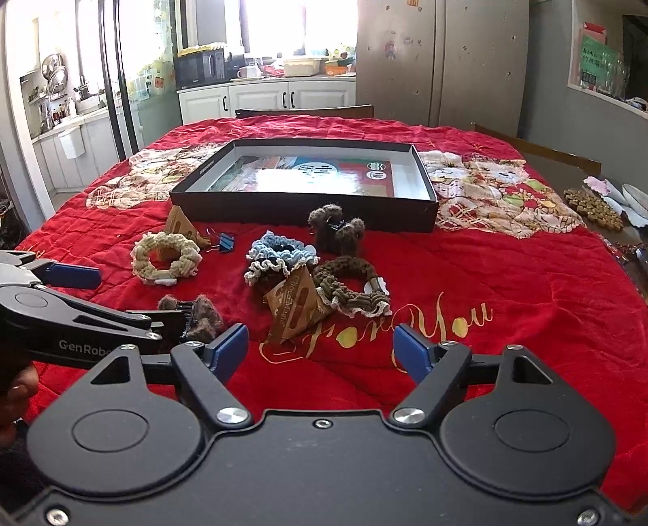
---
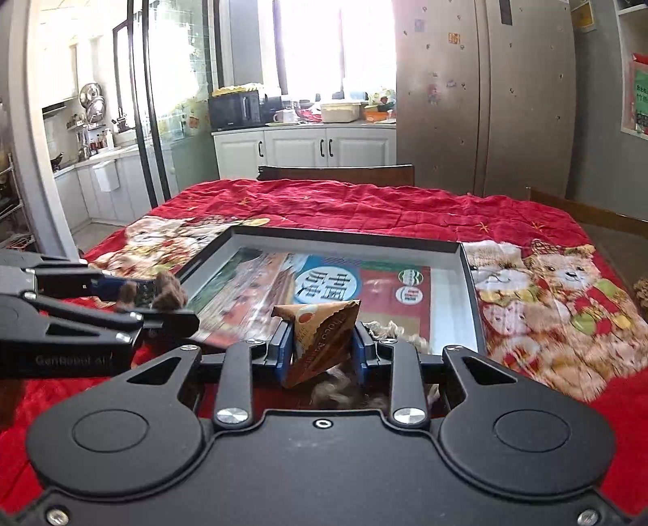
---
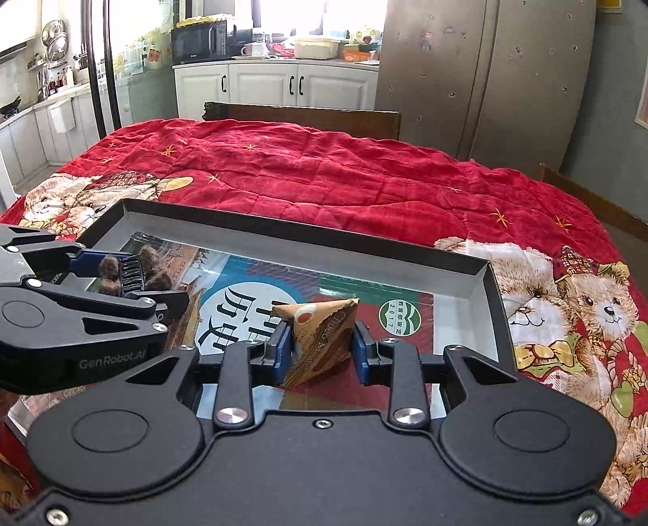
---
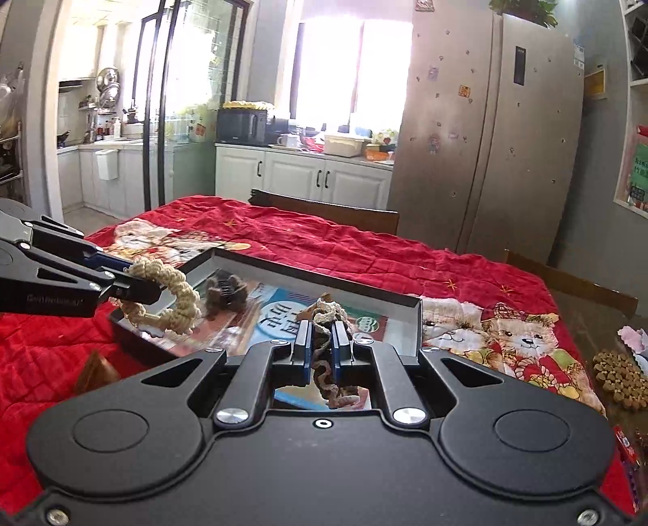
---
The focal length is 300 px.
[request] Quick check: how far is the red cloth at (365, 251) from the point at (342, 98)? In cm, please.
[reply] 192.2 cm
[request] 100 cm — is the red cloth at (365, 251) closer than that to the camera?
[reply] Yes
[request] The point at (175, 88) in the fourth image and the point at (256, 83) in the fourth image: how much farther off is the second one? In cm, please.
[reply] 47.4 cm
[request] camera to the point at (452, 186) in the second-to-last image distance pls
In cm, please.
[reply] 36.1 cm
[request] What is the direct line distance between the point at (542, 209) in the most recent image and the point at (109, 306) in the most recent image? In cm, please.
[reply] 159.8 cm
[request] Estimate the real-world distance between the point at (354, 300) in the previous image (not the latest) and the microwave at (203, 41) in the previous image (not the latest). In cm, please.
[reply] 199.0 cm
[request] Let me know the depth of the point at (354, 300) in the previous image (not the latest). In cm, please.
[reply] 12.9 cm
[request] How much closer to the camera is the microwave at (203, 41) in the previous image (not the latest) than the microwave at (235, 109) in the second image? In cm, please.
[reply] 48.2 cm
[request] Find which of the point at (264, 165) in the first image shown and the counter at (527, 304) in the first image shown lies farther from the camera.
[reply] The point at (264, 165) in the first image shown
